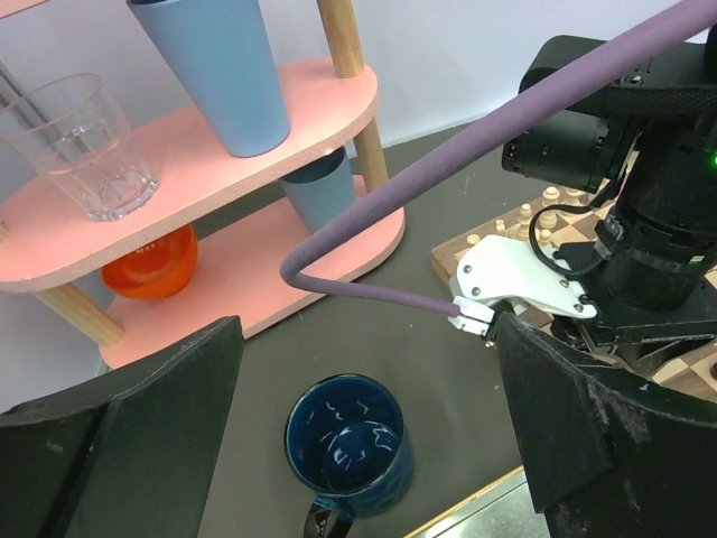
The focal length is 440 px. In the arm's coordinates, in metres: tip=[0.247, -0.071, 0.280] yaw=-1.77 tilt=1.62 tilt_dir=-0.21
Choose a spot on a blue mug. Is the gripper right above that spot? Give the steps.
Blue mug: pixel (345, 443)
Spot straight below the gripper: (440, 521)
Gap right in the picture: about -0.073 m
Gap up in the picture: about 0.060 m
Picture right, in the arm's axes = (cos(yaw), sin(yaw)) = (cos(-1.77), sin(-1.77)) = (-0.198, -0.980)
Picture up, in the arm's axes = (-sin(yaw), cos(yaw)) = (0.980, -0.198)
Move = gap right * picture right + gap up * picture up = -0.073 * (-0.198, -0.980) + 0.060 * (0.980, -0.198) = (0.073, 0.060) m
Goal = tip + move = (0.247, -0.071) + (0.073, 0.060) = (0.320, -0.011) m
Length of the move = sqrt(0.073^2 + 0.060^2) = 0.094 m
Lined up (within 0.02 m)? 0.094 >= 0.02, so no
